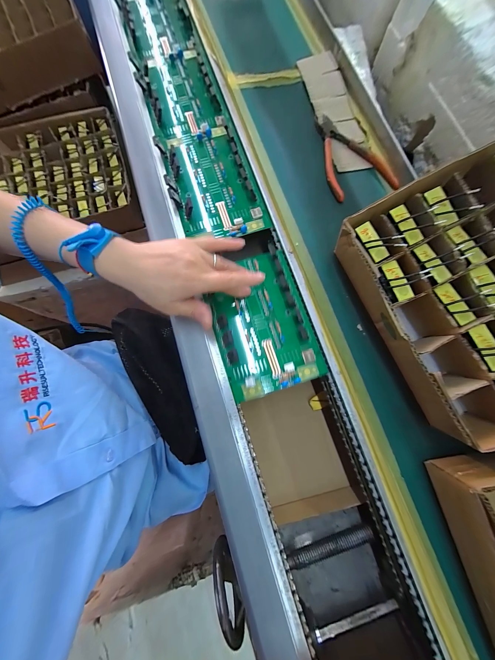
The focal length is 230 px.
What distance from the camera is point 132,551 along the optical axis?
32.9 cm

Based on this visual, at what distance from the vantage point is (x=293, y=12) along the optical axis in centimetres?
43.1

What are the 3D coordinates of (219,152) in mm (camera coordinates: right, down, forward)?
(-44, -282, 367)

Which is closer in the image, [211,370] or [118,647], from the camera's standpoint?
[211,370]

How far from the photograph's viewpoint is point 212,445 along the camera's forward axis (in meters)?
0.259

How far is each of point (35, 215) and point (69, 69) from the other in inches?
19.03

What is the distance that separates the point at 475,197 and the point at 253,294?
246 millimetres

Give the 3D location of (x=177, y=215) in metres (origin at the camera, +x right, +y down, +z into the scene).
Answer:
(-0.105, -0.171, 0.348)

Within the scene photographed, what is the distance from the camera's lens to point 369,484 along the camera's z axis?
26.7 cm

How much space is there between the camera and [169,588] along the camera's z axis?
1.476 feet

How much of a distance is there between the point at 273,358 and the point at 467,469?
21.4 cm

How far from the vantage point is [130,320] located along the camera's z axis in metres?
0.378

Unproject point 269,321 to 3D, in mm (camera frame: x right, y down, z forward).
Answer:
(29, -11, 302)

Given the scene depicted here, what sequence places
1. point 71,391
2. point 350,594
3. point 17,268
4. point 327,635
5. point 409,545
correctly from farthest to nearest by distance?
1. point 17,268
2. point 350,594
3. point 327,635
4. point 409,545
5. point 71,391

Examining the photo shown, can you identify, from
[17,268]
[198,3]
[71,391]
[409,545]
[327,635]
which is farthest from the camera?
[17,268]

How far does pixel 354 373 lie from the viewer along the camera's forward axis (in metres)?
0.275

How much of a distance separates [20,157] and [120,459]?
64.5cm

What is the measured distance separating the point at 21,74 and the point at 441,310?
82.9 cm

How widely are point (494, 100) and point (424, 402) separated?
1.363 feet

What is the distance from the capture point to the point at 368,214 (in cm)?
24.9

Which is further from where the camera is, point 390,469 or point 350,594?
point 350,594

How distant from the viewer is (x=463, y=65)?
0.327m

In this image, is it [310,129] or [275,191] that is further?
[310,129]
